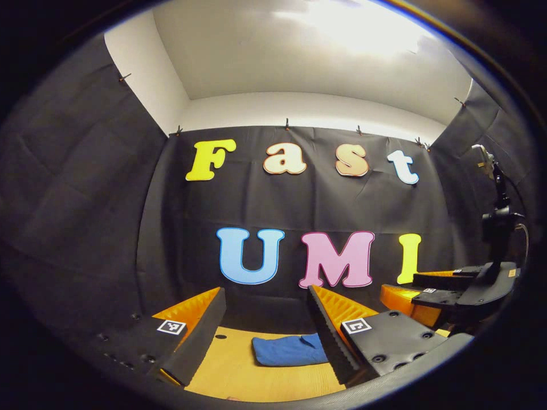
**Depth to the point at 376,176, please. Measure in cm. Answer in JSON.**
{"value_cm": 91.3}

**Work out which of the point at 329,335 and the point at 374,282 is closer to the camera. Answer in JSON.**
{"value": "point at 329,335"}

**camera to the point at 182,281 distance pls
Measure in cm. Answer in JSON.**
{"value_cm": 82.5}

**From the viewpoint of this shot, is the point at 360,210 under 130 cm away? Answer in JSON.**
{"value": true}

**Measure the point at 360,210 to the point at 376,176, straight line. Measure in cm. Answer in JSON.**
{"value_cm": 27.1}

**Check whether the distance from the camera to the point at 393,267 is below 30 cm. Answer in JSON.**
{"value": false}

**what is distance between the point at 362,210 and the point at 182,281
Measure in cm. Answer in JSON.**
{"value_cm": 104.5}

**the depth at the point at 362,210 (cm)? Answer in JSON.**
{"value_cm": 85.1}

